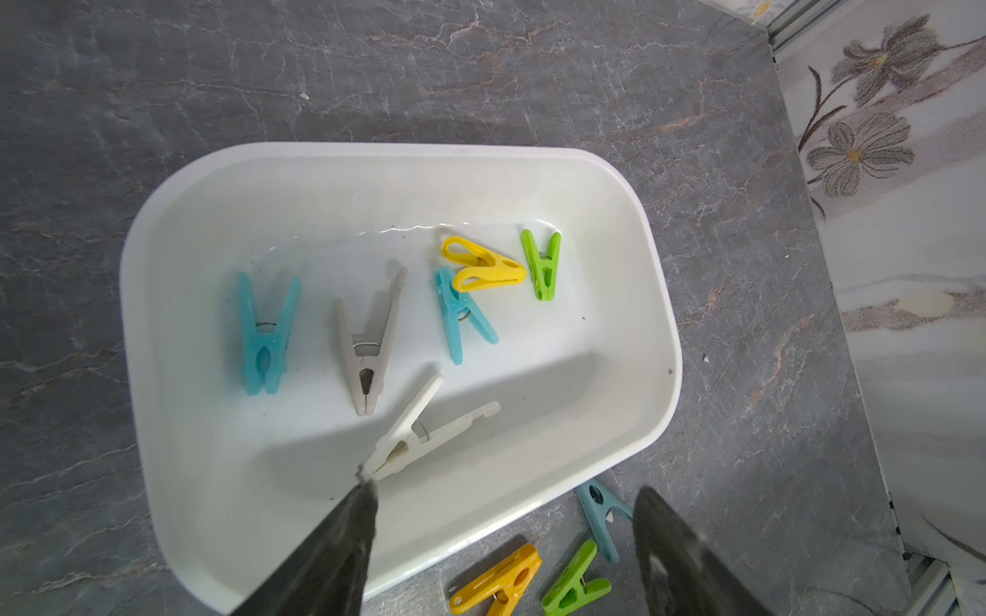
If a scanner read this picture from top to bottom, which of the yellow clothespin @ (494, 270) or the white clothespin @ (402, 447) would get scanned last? The white clothespin
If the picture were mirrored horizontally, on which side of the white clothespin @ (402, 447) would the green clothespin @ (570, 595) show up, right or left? Left
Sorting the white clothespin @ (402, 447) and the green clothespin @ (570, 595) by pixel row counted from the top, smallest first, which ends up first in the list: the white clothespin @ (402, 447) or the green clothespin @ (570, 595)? The white clothespin
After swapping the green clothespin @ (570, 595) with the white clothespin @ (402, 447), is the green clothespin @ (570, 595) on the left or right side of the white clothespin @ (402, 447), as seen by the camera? Left
